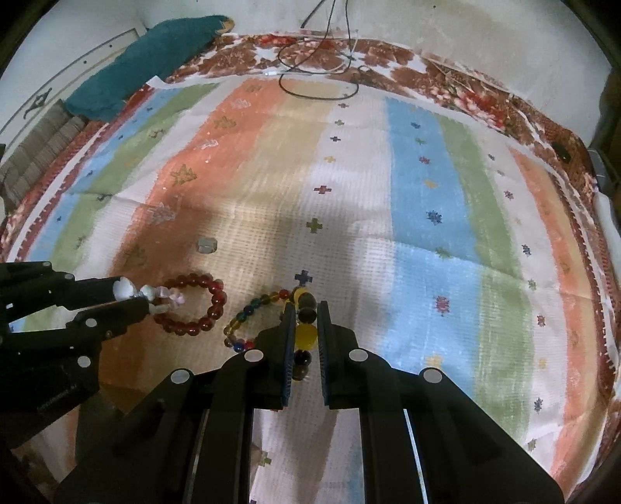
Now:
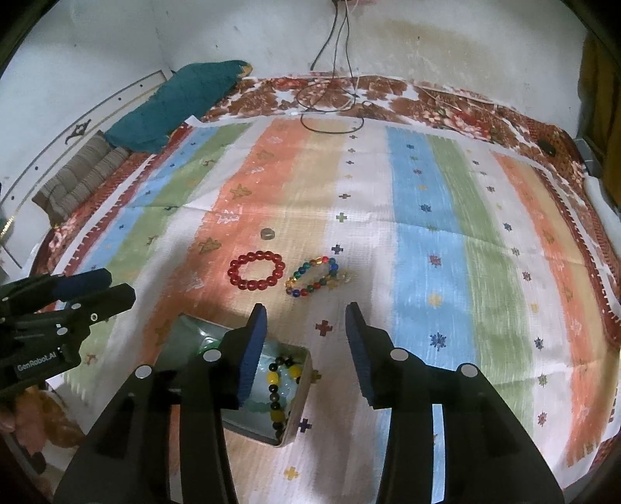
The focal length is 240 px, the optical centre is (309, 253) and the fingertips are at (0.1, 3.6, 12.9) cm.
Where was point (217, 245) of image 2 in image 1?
[142, 259]
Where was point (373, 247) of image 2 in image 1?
[356, 280]
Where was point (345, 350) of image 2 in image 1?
[300, 429]
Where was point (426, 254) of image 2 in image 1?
[432, 295]
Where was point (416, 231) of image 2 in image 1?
[421, 258]
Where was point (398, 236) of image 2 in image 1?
[395, 266]
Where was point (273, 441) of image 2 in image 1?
out of view
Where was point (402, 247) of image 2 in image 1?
[400, 284]
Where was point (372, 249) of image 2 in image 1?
[354, 283]
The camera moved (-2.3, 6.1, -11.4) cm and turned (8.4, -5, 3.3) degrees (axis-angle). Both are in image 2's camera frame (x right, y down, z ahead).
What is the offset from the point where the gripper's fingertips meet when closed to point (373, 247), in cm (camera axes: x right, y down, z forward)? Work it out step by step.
Match in image 1: (356, 280)
Lens distortion: small
Corrected for the turn = (356, 280) rotated by (-8.4, 5, -3.3) degrees = (382, 314)
Parallax in y = 314 − 247 = 67 px
Pixels from centre = 314 − 253 = 61 px
Depth = (focal length × move down − pixels from centre × move ahead) / parallax = (240 × 6.1 − 61 × (-11.4)) / 67 = (1464 − (-695.4)) / 67 = 2159.4 / 67 = 32.2 cm
Right of the camera ≈ 8.8 cm
Down from the camera ≈ -0.8 cm
Offset = (right, down, depth) − fingertips = (8.8, -0.8, 32.2) − (0.1, 3.6, 12.9) = (8.7, -4.4, 19.3) cm
Between the fingers? no
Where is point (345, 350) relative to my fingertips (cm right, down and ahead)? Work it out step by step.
Match in image 1: (300, 429)
Lens distortion: too large to triangulate
Estimated depth ≈ 24.4 cm
Right of the camera ≈ 3.9 cm
Down from the camera ≈ 10.5 cm
Offset = (right, down, depth) − fingertips = (3.9, 10.5, 24.4) − (0.1, 3.6, 12.9) = (3.8, 6.9, 11.5) cm
Between the fingers? no
